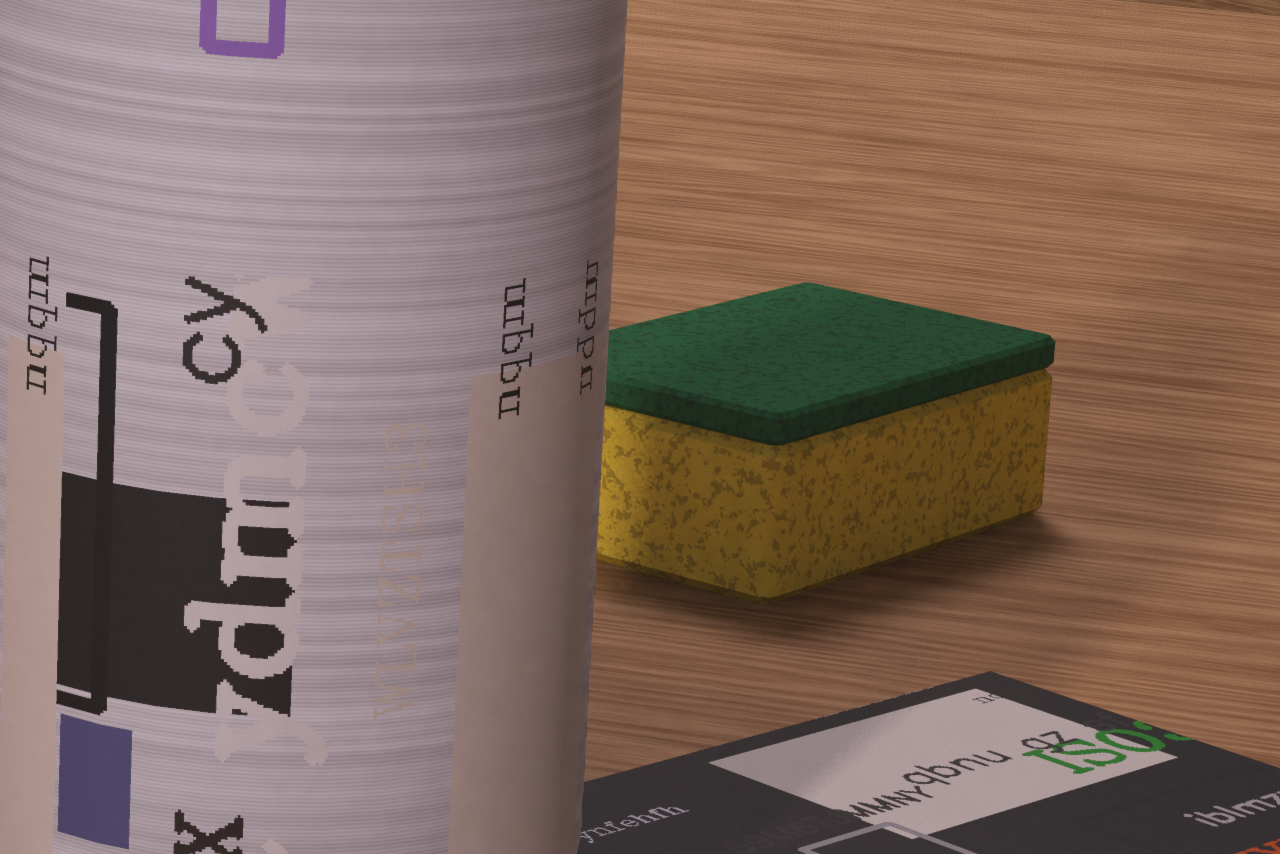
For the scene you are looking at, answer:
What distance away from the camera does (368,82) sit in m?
0.487

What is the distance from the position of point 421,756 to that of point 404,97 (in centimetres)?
7.7

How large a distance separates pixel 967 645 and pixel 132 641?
0.290 meters

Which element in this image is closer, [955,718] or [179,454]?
[179,454]

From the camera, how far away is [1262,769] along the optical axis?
2.124ft

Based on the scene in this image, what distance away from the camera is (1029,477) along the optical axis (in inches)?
33.36

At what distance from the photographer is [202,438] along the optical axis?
0.497m

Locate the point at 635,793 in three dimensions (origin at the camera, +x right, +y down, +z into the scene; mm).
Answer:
(-1, 51, 622)

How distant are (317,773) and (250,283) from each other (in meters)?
0.058

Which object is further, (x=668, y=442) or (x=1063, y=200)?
(x=1063, y=200)

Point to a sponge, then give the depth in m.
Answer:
(814, 438), 0.788 m

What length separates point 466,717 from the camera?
0.513 m

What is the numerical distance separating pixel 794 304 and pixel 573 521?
0.341 meters

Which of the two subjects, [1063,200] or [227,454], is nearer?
[227,454]

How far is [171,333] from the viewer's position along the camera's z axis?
49.4 centimetres

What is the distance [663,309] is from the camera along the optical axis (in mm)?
1006

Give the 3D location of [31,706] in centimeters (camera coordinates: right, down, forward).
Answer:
(-7.0, 3.2, 51.5)

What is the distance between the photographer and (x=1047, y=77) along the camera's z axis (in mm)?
1330
